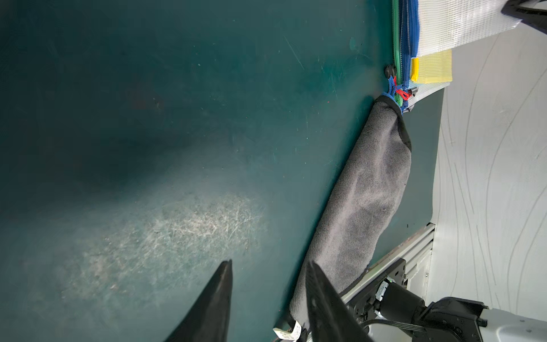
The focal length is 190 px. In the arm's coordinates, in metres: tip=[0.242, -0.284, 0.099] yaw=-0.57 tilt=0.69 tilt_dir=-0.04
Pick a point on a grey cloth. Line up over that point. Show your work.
Grey cloth: pixel (364, 192)
Going straight down, the gripper lands at: (212, 216)
Offset right in the picture ≈ 0.221 m
Offset up in the picture ≈ -0.011 m, after correcting for the viewing angle (in raw pixels, the point is above the landing spot)
Picture right, in the arm's axes = (cos(yaw), sin(yaw)) = (cos(-0.57), sin(-0.57)) = (0.842, -0.540)
Picture up, in the arm's axes = (-sin(yaw), cos(yaw)) = (0.540, 0.842)
Move = offset right × picture right + offset up × picture up = 0.221 × (0.842, -0.540) + (-0.011) × (0.540, 0.842) = (0.180, -0.129) m
Target = tip + move = (0.242, -0.284) + (0.180, -0.129) = (0.422, -0.413) m
Distance to move = √(0.180² + (-0.129)²) = 0.221 m
Already lined up (within 0.02 m)? 0.221 ≥ 0.02, so no
